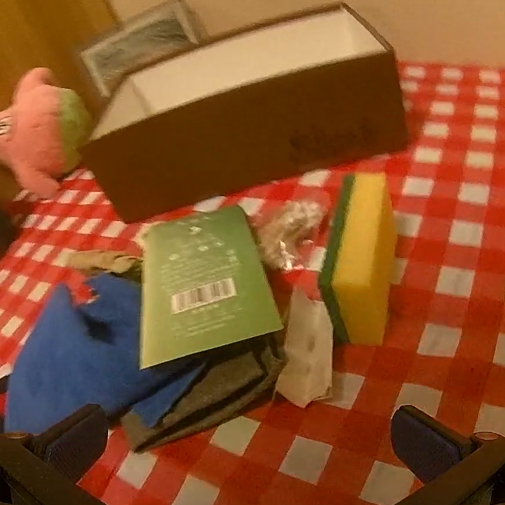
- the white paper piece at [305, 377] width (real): 3 cm
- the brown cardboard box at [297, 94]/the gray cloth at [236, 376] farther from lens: the brown cardboard box
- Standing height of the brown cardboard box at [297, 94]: 12 cm
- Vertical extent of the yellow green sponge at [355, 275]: 7 cm
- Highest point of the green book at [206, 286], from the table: 6 cm
